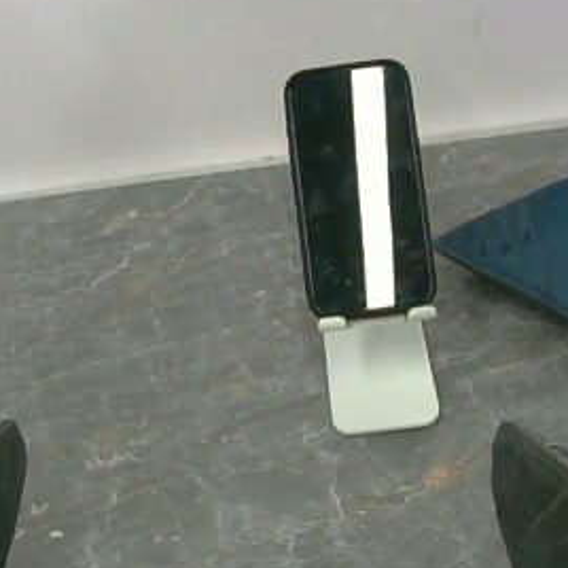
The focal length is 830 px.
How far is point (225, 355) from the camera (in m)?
0.577
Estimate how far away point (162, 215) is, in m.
0.700
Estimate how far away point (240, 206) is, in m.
0.691
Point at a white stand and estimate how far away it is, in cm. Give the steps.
Pixel: (380, 376)
Opposite edges: (329, 378), (430, 366)
Apparent span = √((430 − 329)² + (378 − 366)²) = 102 px
True span ≈ 6.5 cm
Depth = focal length × true span / apparent span = 830 × 6.5 / 102 = 52.9 cm
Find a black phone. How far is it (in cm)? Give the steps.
Pixel: (350, 113)
Opposite edges: (343, 64), (374, 315)
Apparent span = √((374 − 343)² + (315 − 64)²) = 253 px
True span ≈ 14.8 cm
Depth = focal length × true span / apparent span = 830 × 14.8 / 253 = 48.6 cm
